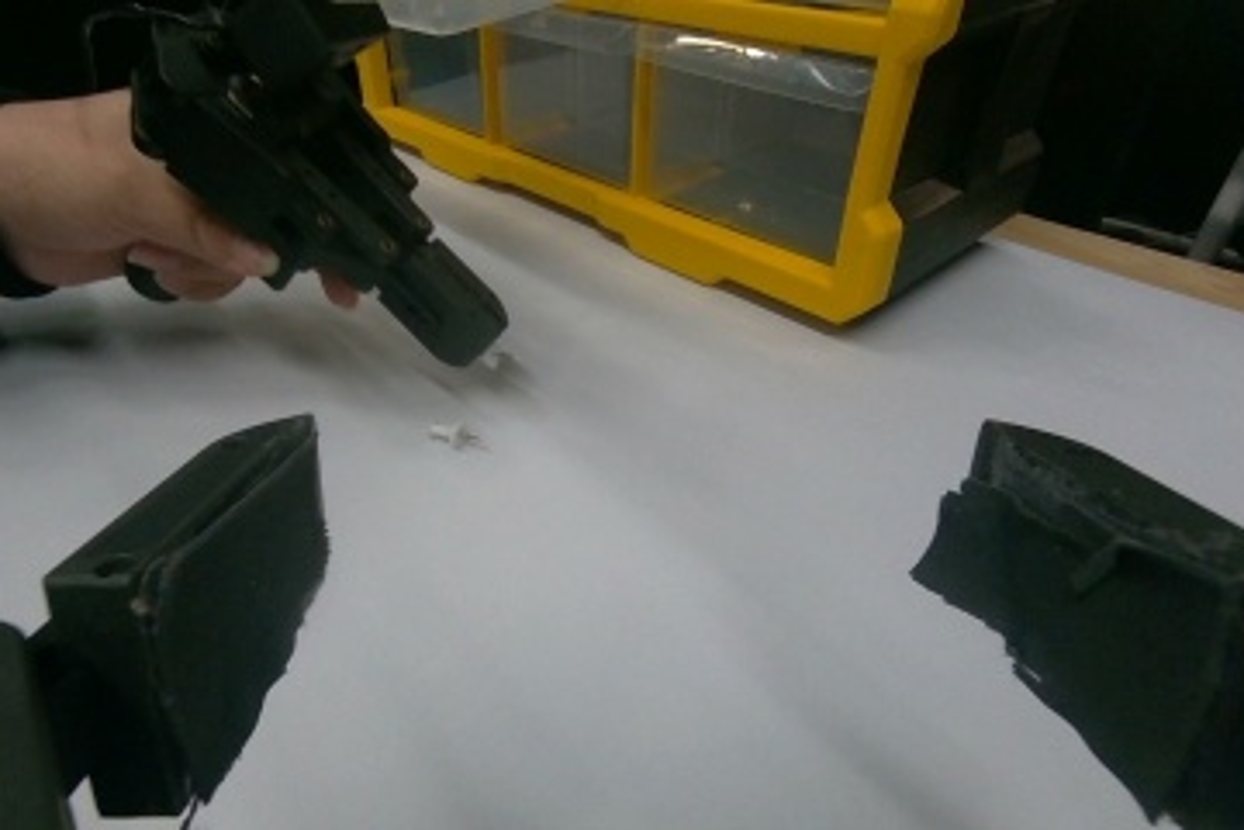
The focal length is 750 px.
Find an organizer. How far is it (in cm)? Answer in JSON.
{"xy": [786, 140], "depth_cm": 30.4}
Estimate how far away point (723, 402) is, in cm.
28.1
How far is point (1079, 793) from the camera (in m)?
0.163
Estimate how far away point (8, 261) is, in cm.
27.9
